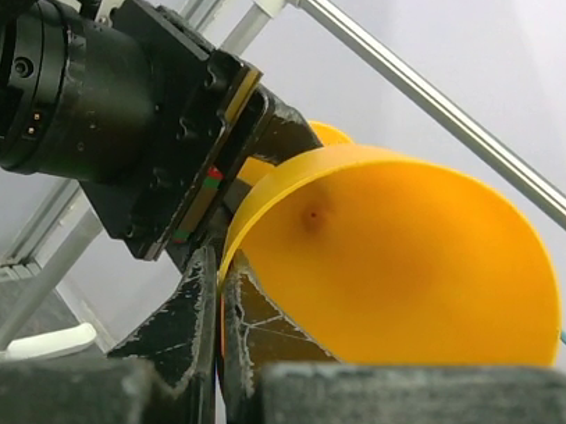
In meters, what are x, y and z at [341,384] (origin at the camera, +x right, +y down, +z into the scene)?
(0.004, 0.011, 0.034)

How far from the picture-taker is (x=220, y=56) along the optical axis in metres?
0.176

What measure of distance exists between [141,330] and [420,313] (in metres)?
0.111

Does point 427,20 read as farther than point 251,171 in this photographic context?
Yes

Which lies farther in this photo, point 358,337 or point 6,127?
point 358,337

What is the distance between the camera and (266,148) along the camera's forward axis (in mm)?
191

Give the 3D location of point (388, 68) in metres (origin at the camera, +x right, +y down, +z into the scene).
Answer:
(0.087, -0.119, 0.458)

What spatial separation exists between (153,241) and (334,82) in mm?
558

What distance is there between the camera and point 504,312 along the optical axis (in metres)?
0.154

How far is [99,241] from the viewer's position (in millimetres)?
828

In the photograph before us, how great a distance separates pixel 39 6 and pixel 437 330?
159mm

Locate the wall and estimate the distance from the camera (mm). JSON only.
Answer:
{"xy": [520, 46], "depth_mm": 643}

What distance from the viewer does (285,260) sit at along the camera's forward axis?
19.4 cm

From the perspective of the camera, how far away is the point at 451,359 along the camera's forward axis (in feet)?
0.536

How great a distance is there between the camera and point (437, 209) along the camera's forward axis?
0.168 meters

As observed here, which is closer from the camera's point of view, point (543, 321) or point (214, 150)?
point (543, 321)

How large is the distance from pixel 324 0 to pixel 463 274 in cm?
36.7

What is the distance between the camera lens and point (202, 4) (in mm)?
758
